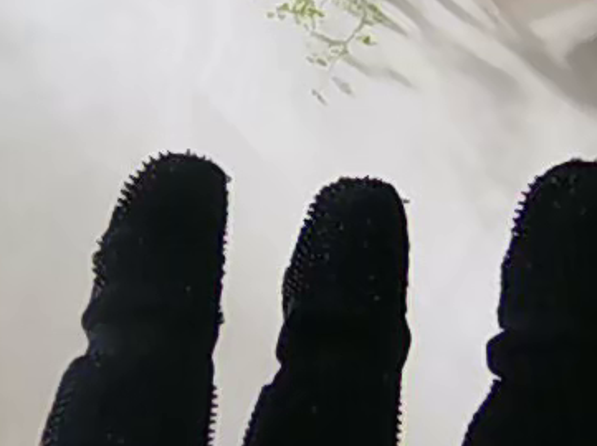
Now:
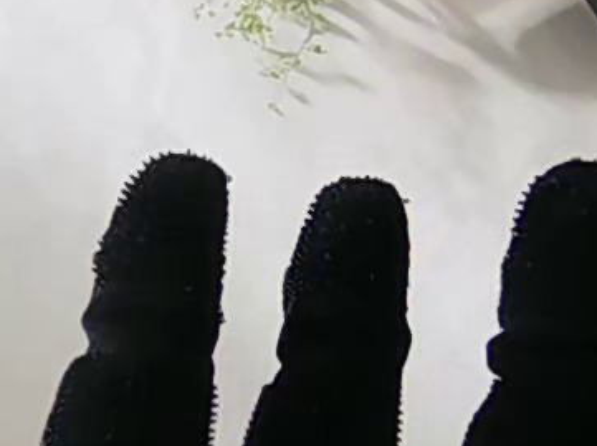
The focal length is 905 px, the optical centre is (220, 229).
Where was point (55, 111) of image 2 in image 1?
[104, 75]
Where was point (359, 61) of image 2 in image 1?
[407, 57]
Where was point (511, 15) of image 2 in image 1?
[566, 26]
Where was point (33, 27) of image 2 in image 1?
out of view
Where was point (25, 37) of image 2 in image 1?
out of view
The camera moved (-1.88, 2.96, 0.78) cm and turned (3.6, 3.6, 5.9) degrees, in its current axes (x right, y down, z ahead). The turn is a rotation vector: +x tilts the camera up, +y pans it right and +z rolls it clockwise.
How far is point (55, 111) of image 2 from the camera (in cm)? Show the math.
In image 1: (104, 75)
Lens distortion: small
With the camera's turn undone = (104, 75) rotated by (-3.6, -3.6, -5.9) degrees = (35, 147)
Shift in y = 147 - 111 = 36 px
Pixels from centre = 147 - 229 = -82 px
Depth = (focal length × move down - pixels from centre × move ahead) / shift = (905 × 2.96 - (-82) × 0.78) / 36 = (2678.8 - (-63.96)) / 36 = 2742.76 / 36 = 76.2 cm
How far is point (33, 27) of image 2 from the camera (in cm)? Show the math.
In image 1: out of view, so can't triangulate
Estimated depth ≈ 81.1 cm
